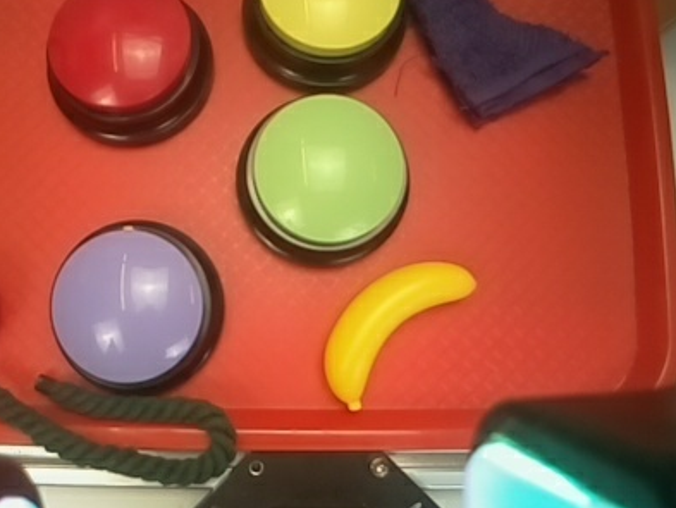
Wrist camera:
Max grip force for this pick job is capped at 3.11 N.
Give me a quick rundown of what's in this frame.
A red tray holds several round coloured push buttons, a toy banana and a dark bluish-purple cloth, with a dark green rope lying over the near edge.
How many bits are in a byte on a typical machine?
Eight bits
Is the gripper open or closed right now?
It's open.
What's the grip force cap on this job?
3.11 N
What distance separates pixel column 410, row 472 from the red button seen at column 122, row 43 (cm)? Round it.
Close to 26cm.
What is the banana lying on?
The red tray.
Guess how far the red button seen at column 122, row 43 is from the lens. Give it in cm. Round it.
I'd estimate 27cm.
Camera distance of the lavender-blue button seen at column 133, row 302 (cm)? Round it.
Estimated at 25cm.
